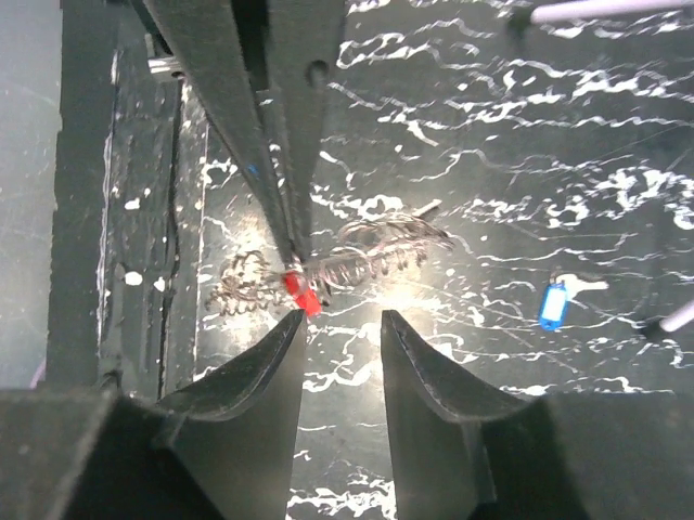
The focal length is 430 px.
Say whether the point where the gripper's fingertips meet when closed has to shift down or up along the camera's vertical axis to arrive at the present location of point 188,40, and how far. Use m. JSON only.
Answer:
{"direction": "up", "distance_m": 0.079}

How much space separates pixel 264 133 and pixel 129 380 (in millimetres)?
396

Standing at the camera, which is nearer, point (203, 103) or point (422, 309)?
point (203, 103)

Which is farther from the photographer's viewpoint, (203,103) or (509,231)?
(509,231)

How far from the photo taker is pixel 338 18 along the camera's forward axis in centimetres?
11.7

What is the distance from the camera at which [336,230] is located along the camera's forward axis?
1.422 ft

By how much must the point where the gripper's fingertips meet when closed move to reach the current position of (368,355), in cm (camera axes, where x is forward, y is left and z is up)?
(28.8, -2.3, -7.4)

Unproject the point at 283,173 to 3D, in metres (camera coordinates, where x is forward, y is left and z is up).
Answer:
(0.154, 0.023, 0.033)

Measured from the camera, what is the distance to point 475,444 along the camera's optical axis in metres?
0.047

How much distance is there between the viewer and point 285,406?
10.3cm

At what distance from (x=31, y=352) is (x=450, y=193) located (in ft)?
1.525

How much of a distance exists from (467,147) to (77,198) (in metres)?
0.404

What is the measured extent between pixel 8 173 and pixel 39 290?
125mm

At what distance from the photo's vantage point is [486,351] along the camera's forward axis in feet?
1.432

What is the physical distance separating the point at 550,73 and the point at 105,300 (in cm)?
51.5

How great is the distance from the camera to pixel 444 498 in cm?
6.6

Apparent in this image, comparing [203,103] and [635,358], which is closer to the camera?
[203,103]

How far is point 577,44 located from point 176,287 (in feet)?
1.583

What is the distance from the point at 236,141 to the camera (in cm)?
14.0

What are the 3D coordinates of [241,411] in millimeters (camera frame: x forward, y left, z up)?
(64, 16, -22)

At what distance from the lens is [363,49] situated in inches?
16.93

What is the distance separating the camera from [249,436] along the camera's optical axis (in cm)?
6.7

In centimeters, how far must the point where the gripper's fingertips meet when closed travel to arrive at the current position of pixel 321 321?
29.1

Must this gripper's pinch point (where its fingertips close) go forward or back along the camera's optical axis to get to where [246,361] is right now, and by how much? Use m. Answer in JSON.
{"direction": "back", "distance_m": 0.053}

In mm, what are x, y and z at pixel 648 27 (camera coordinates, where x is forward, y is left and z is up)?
(429, -307, 241)
